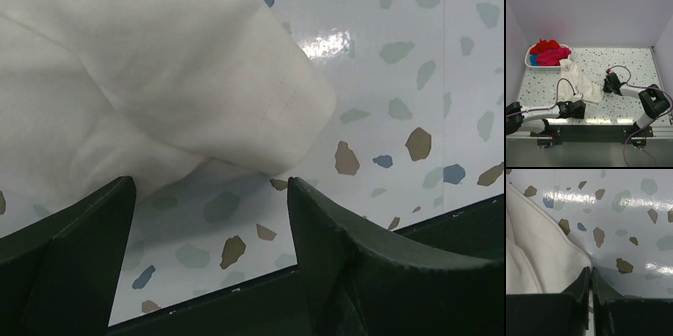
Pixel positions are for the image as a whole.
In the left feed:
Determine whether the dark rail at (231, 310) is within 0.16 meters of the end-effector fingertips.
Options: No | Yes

Yes

